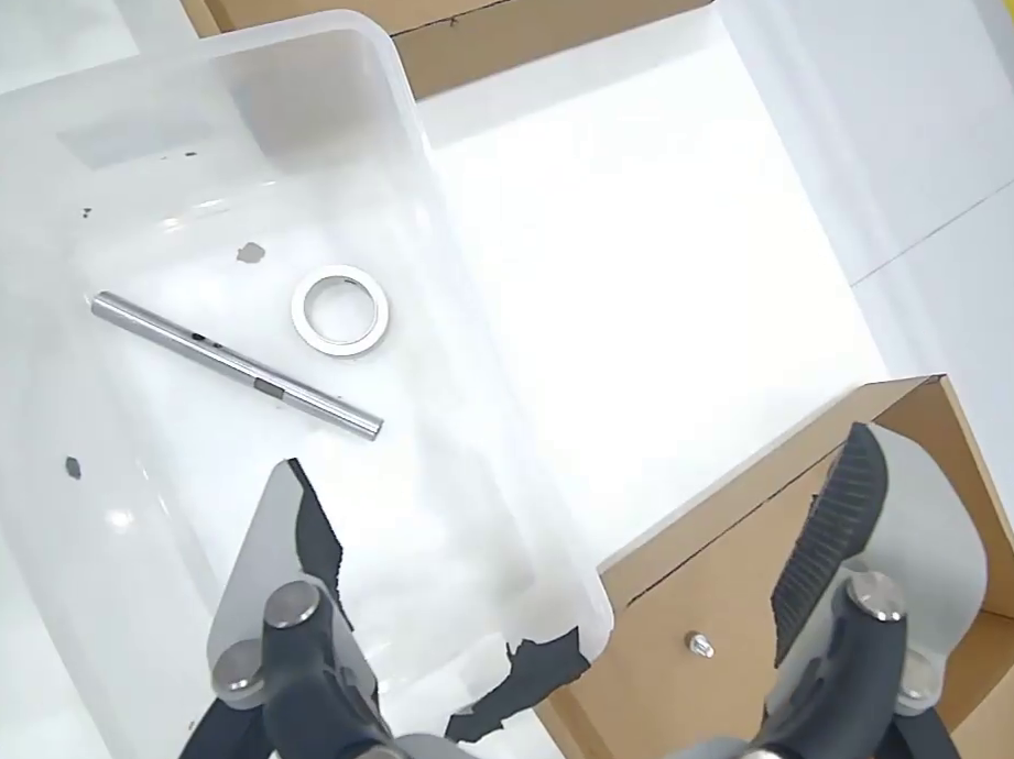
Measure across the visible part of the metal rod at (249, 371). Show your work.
Physical size ~ 15.9 cm
Edges: (91, 299), (379, 431)
Apparent size = sqrt((379 - 91)**2 + (431 - 299)**2) = 317 px
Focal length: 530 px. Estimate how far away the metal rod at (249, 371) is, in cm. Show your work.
Depth = focal length * physical size / apparent size = 530 * 15.9 / 317 = 26.6 cm
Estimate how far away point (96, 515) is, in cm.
23.1
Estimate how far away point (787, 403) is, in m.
0.389
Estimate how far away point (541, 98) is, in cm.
34.1
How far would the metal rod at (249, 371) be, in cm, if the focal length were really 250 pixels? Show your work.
Depth = focal length * physical size / apparent size = 250 * 15.9 / 317 = 12.5 cm
